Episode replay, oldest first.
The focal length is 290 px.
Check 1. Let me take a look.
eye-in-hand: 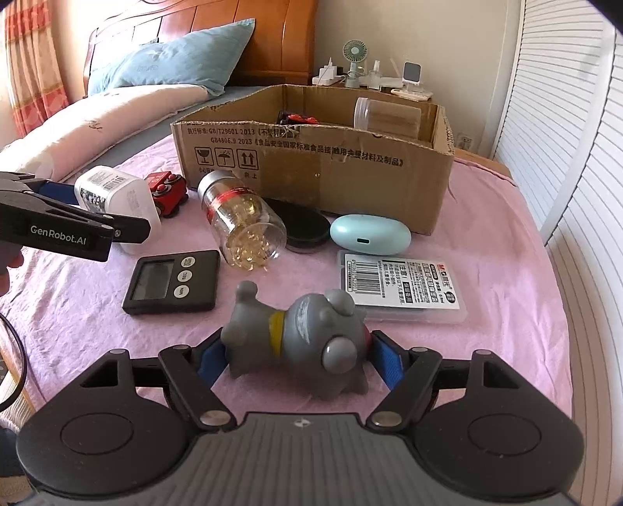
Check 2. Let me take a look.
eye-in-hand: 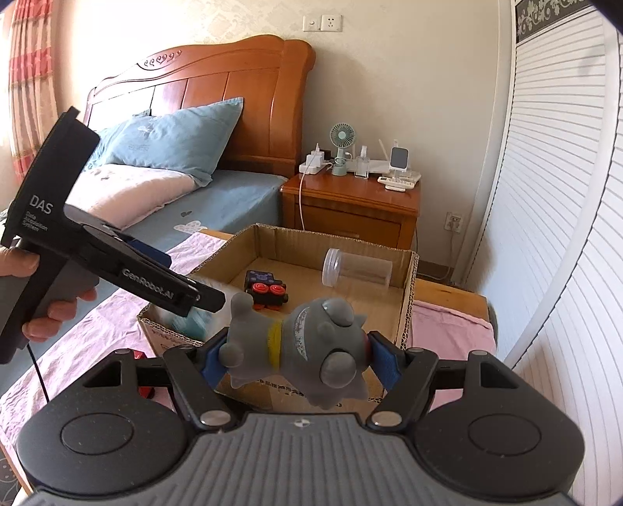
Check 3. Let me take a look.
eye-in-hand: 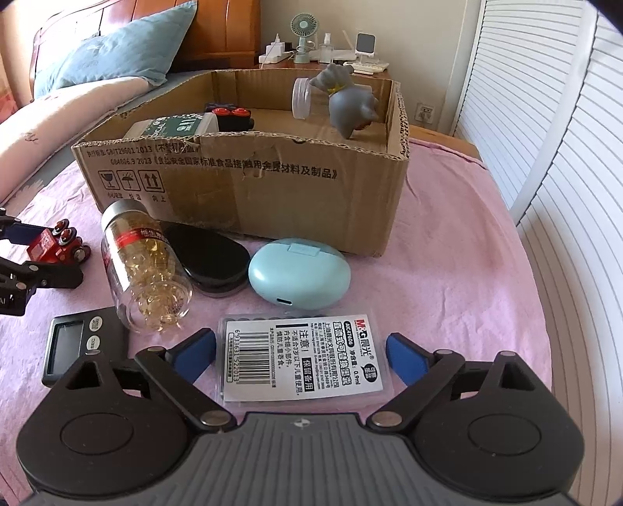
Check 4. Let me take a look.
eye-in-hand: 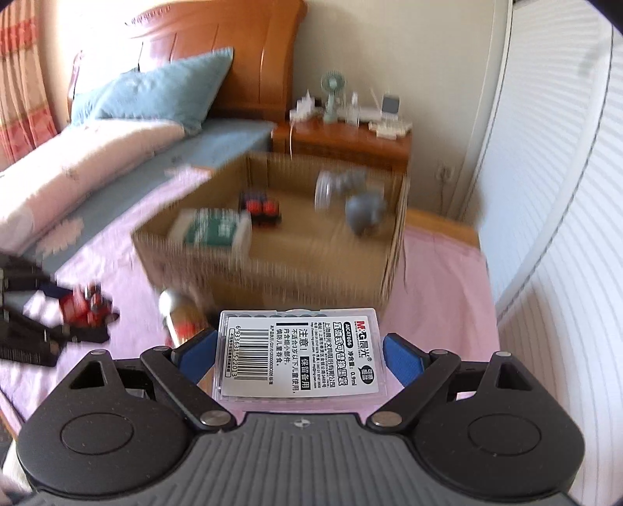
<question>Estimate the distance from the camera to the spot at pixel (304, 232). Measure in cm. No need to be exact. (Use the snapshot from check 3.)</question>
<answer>18 centimetres</answer>
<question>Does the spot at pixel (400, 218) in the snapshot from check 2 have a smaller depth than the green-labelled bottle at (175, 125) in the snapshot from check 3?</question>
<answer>no</answer>
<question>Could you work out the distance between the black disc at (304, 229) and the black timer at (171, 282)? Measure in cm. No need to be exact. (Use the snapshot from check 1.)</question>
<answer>10 centimetres</answer>
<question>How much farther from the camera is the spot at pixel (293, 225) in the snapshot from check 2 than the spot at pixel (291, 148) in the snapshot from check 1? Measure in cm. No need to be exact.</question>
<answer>82 centimetres</answer>
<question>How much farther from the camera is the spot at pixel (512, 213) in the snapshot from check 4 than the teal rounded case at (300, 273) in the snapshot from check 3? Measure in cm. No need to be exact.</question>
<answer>51 centimetres</answer>
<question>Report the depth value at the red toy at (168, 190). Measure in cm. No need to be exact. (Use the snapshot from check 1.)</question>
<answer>24 centimetres</answer>
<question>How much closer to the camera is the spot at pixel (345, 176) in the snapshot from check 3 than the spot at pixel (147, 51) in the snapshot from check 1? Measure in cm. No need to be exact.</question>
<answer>76 centimetres</answer>
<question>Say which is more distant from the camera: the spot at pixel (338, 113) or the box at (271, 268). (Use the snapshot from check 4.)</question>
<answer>the spot at pixel (338, 113)</answer>
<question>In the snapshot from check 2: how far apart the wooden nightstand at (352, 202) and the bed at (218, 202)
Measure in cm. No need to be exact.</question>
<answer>43 centimetres</answer>
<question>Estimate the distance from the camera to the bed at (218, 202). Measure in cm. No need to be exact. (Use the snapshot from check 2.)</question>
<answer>89 centimetres</answer>
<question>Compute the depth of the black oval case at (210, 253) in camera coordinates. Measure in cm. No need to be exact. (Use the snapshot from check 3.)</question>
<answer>18 centimetres</answer>
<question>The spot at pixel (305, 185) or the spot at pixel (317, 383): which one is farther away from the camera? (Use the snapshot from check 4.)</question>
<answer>the spot at pixel (305, 185)</answer>
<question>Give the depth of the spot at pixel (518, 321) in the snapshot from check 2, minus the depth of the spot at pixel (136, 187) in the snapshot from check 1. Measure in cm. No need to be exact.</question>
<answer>41 centimetres</answer>
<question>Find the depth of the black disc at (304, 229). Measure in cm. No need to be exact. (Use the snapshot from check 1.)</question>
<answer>22 centimetres</answer>
